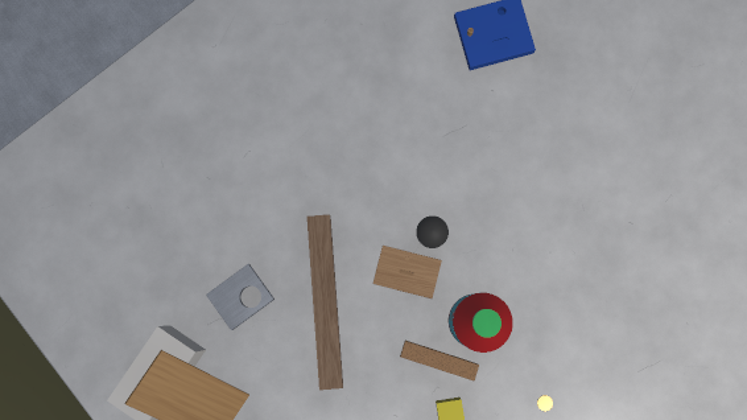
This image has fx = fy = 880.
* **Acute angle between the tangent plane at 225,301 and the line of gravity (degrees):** 90°
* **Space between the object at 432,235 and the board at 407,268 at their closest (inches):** 0.4 inches
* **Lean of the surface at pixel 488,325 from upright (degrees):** 90°
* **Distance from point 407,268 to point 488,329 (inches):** 7.0 inches
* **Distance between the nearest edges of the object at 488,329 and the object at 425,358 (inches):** 0.6 inches
